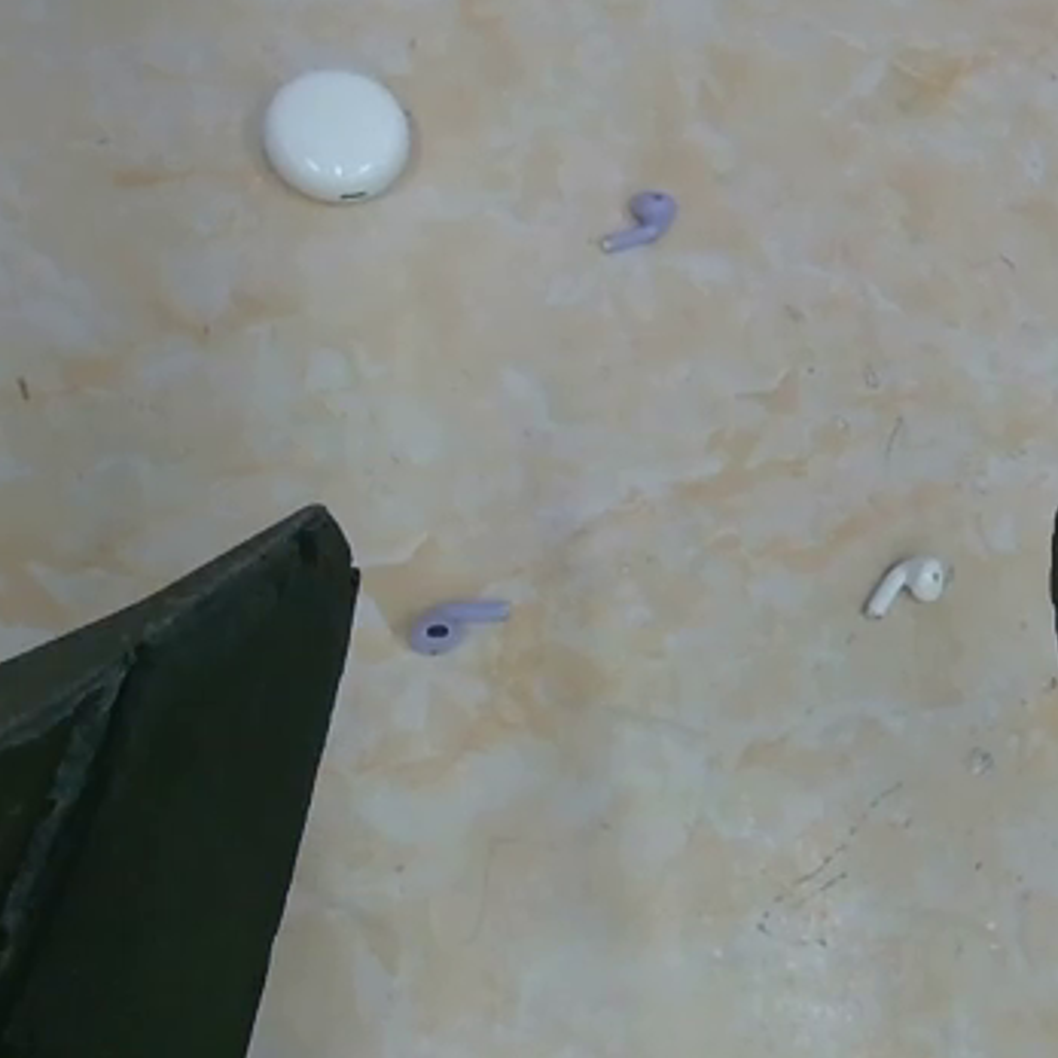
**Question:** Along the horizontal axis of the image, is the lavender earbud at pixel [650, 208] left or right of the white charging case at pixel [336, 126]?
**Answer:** Right

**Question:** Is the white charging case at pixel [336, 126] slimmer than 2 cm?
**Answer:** No

